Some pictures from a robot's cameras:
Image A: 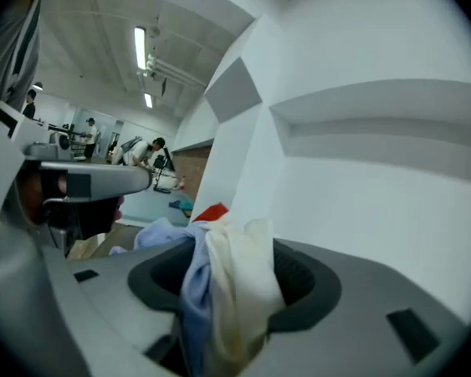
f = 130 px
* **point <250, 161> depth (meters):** 0.43
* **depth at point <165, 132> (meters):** 4.53
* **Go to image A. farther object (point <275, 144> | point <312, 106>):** point <275, 144>
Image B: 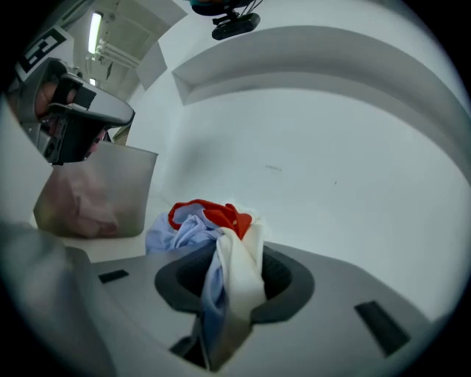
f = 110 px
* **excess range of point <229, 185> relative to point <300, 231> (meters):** 0.11
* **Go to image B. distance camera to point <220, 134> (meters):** 0.39
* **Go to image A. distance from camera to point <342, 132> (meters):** 0.33
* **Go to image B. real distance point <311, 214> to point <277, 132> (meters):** 0.25
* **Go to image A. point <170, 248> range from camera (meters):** 0.08
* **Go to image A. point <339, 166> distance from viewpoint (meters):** 0.33
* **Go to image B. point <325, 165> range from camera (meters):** 0.24
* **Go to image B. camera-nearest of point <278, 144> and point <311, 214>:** point <311, 214>
